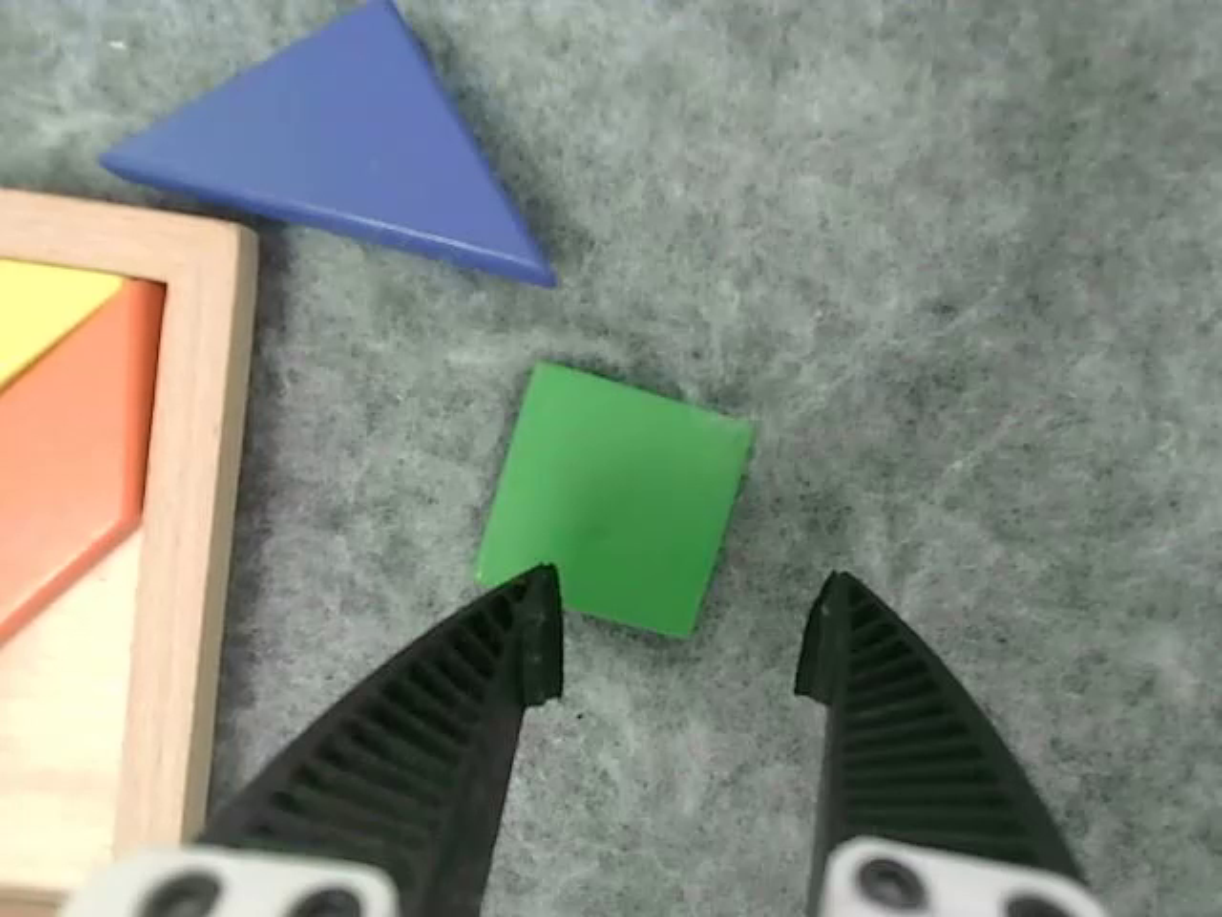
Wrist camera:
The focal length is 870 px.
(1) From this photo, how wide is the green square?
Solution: About 0.037 meters
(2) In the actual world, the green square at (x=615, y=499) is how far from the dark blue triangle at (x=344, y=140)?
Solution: About 0.069 meters
